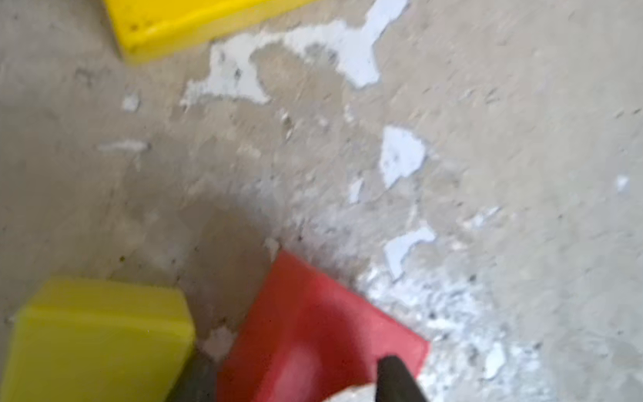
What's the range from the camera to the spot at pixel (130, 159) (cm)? Depth: 12.0 cm.
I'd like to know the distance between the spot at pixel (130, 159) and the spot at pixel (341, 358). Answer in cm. Straight line: 6.2 cm.
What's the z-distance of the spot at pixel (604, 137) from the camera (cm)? I'd say 16.4 cm.
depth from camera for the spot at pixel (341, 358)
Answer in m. I'd say 0.106 m.
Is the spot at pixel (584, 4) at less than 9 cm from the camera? No.
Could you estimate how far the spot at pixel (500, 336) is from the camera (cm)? Its depth is about 15.5 cm.
